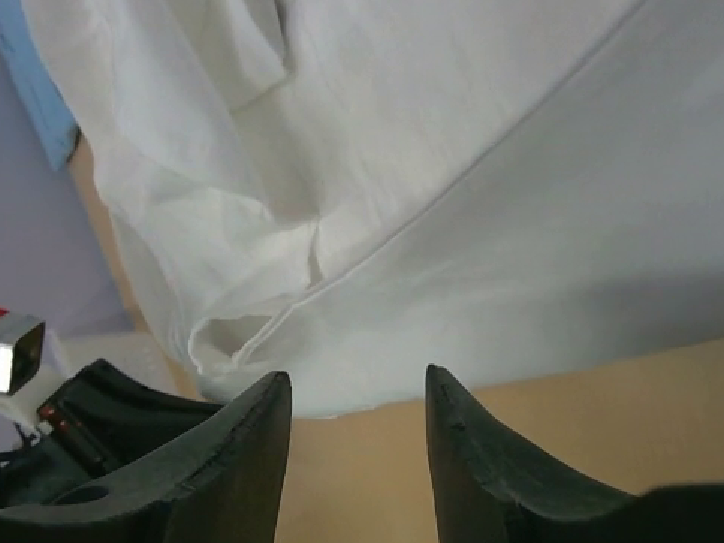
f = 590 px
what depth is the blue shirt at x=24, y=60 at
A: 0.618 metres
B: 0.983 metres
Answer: A: 0.618 metres
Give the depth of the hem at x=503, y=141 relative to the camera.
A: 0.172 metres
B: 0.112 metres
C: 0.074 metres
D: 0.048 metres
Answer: A: 0.172 metres
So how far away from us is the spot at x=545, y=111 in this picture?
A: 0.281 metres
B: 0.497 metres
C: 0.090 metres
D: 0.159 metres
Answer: D: 0.159 metres
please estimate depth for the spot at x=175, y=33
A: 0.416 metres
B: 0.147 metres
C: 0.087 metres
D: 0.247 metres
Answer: D: 0.247 metres
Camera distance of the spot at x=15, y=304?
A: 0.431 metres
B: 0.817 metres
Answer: B: 0.817 metres
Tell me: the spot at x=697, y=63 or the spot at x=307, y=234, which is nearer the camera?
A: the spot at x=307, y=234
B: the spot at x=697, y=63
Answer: B: the spot at x=697, y=63
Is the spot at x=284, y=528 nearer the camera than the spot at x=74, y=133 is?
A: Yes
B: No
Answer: A: Yes
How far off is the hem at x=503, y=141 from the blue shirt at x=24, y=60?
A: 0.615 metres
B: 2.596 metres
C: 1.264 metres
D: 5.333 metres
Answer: A: 0.615 metres
